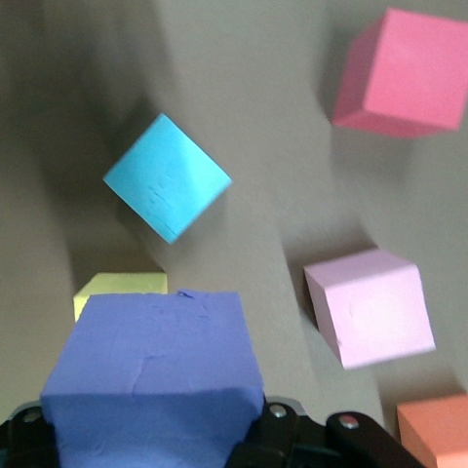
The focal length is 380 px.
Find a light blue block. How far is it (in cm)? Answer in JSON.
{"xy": [164, 177], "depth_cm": 24.4}
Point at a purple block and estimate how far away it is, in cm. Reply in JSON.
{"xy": [153, 385], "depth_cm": 11.0}
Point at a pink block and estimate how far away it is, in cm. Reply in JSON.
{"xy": [411, 63], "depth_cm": 22.5}
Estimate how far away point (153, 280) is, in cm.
30.0
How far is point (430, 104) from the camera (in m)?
0.228
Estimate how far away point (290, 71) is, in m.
0.284
